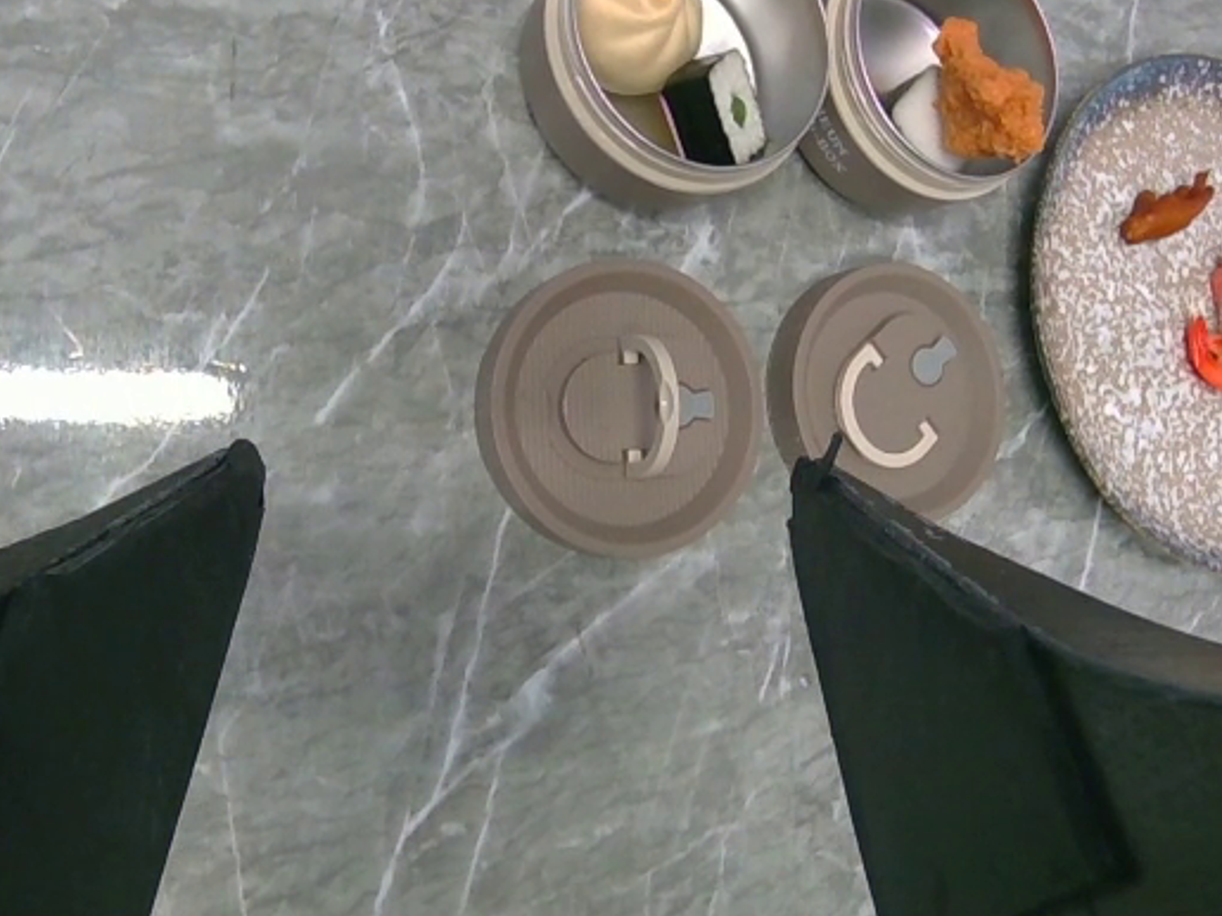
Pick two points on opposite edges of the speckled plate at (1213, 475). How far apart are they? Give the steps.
Real span ≈ 26.0 cm
Edges: (1176, 55), (1176, 554)
Span in pixels = 554 - 55 = 499 px
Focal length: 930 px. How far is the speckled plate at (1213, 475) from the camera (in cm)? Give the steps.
Depth = focal length * real span / span in pixels = 930 * 26.0 / 499 = 48.5 cm
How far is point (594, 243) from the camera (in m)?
0.378
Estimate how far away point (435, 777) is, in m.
0.335
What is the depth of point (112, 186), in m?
0.317
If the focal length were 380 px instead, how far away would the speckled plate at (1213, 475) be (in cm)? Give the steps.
Depth = focal length * real span / span in pixels = 380 * 26.0 / 499 = 19.8 cm
